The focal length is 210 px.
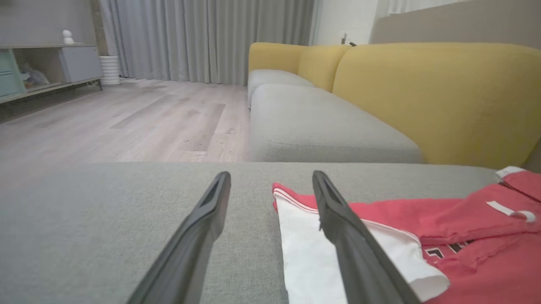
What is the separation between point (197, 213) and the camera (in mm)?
78

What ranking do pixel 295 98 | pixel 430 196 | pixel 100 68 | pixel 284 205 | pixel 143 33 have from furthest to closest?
pixel 143 33
pixel 100 68
pixel 295 98
pixel 430 196
pixel 284 205

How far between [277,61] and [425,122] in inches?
90.87

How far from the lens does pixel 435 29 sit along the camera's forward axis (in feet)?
3.41

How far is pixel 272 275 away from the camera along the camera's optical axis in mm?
192

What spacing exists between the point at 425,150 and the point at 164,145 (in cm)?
131.2

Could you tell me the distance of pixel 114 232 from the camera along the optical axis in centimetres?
22.2

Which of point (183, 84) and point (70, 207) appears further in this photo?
point (183, 84)

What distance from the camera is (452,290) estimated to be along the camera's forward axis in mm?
168

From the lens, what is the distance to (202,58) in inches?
128.12

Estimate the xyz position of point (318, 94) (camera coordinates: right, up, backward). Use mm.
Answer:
(279, 381, -1182)

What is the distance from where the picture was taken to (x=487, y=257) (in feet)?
0.69

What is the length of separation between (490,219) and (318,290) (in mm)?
270

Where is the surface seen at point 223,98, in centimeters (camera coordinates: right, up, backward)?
(-57.3, 76.0, -250.7)

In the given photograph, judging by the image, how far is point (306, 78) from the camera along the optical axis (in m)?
2.18

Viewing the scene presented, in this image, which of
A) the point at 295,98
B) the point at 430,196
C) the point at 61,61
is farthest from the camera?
the point at 61,61

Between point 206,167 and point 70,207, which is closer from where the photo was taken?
point 70,207

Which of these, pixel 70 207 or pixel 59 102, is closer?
pixel 70 207

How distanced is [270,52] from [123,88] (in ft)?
6.32

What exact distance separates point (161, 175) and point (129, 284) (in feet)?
0.63

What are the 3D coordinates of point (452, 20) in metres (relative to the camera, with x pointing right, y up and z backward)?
(0.882, 0.683, -0.940)

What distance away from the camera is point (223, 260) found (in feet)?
0.66

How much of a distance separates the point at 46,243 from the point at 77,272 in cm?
6.5
